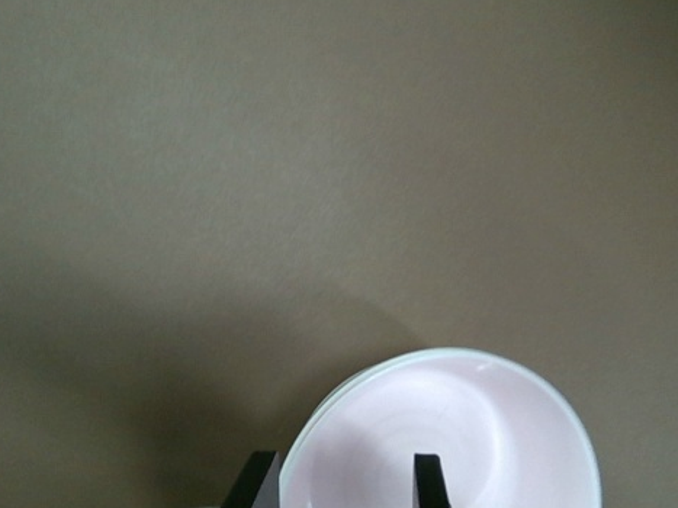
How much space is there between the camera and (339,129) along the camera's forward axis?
0.770 feet

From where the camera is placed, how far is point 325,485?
19.5cm

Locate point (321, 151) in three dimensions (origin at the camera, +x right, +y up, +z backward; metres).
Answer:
(-0.007, 0.042, -0.233)

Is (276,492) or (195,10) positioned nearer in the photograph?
(276,492)

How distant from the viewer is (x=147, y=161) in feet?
0.727

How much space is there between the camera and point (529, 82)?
0.820 feet

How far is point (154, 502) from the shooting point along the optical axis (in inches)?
8.64

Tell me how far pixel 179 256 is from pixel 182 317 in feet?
0.078

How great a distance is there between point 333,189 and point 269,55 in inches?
2.31

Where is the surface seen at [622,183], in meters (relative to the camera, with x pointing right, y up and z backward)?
(0.134, 0.033, -0.258)

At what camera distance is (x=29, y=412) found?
213mm

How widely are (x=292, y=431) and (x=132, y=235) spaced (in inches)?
3.92

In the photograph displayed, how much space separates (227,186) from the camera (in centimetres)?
22.7

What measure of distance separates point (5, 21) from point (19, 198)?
6.4cm

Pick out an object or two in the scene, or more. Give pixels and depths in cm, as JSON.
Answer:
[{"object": "pink bowl", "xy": [492, 455], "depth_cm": 19.5}]

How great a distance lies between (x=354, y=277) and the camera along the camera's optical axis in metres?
0.235

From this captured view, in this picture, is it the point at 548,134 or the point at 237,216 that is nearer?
the point at 237,216

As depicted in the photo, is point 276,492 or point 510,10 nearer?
point 276,492
